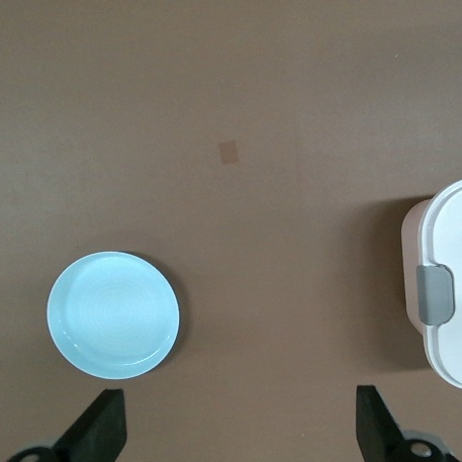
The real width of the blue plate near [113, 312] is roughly 19 cm.
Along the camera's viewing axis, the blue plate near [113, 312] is 57 cm out.
